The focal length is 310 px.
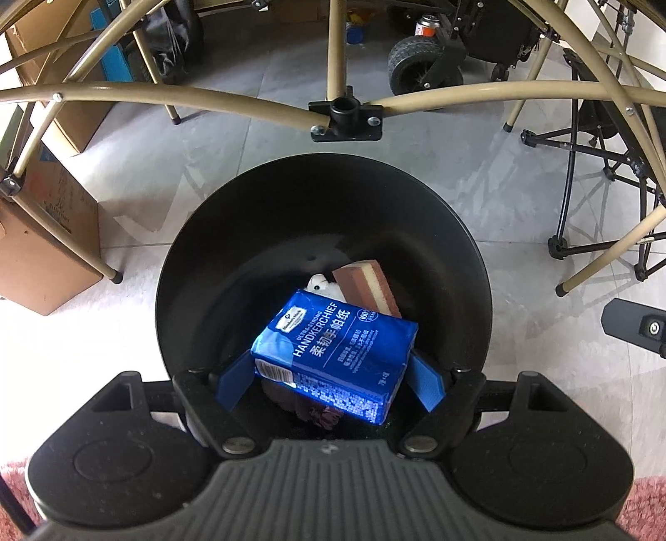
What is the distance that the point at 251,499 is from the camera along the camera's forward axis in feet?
0.142

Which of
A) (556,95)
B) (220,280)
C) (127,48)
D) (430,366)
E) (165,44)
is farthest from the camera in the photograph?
(127,48)

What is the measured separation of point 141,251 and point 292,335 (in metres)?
0.502

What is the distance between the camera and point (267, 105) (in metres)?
0.172

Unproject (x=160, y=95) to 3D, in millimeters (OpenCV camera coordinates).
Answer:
(-109, -116, 150)

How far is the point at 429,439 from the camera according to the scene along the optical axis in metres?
0.061

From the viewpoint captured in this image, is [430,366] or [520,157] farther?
[520,157]

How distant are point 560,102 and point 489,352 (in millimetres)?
907

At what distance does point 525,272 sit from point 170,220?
2.174ft

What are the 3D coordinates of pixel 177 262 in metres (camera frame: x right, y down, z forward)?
(-0.107, -0.011, 0.199)

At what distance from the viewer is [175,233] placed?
51.8 centimetres

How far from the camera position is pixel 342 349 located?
134mm

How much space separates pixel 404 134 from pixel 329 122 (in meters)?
0.486

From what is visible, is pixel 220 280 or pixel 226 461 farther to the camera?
pixel 220 280

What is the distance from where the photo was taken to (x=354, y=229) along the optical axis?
11.91 inches

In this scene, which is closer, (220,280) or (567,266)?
(220,280)

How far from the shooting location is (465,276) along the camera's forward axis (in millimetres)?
207

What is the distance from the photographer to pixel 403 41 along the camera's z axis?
20.71 inches

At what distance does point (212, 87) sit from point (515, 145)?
79.8cm

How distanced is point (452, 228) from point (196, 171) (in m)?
0.548

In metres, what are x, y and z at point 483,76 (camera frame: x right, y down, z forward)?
(0.459, -0.606, 0.710)

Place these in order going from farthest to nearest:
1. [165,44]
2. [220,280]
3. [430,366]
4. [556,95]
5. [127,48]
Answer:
[127,48] > [165,44] > [220,280] > [556,95] > [430,366]

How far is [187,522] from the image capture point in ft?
0.115
